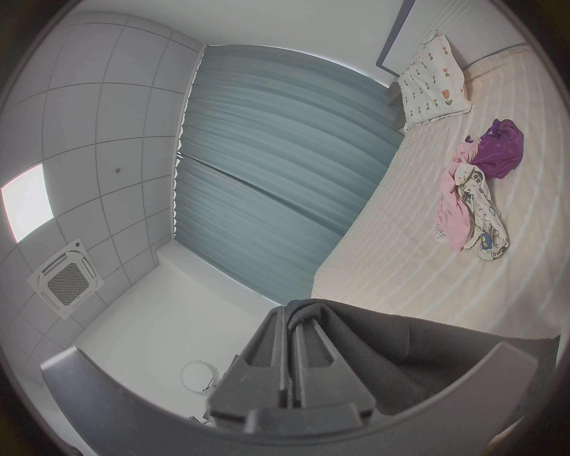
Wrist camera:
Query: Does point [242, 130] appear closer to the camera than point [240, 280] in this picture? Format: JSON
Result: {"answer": true}
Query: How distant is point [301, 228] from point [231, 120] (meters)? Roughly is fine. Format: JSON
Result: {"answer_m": 1.6}
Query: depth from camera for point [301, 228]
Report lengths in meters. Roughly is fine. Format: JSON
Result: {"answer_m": 1.9}
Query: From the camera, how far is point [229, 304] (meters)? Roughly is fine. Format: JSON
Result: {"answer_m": 2.3}
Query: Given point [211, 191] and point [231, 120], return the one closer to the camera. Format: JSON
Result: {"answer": "point [231, 120]"}
